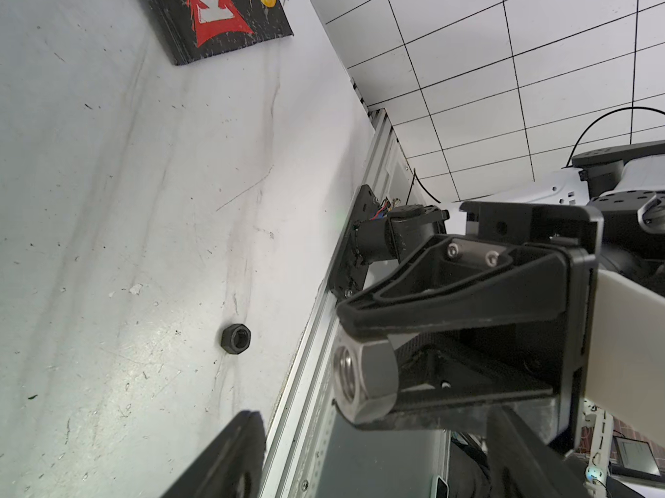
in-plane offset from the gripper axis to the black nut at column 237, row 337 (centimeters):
12.4 left and 13.9 down
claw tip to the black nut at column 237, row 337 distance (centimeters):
25.9
